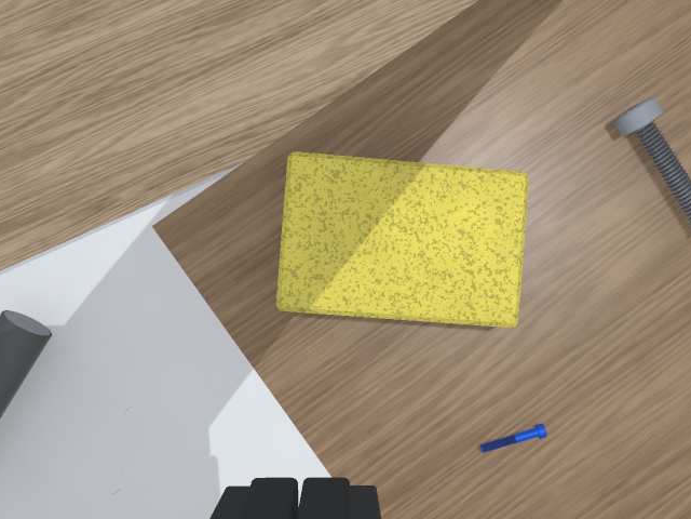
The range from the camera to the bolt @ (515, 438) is 12.0 inches.
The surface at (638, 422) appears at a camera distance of 12.2 inches.
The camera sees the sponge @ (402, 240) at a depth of 11.2 inches.
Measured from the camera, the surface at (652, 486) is 12.2 inches away.
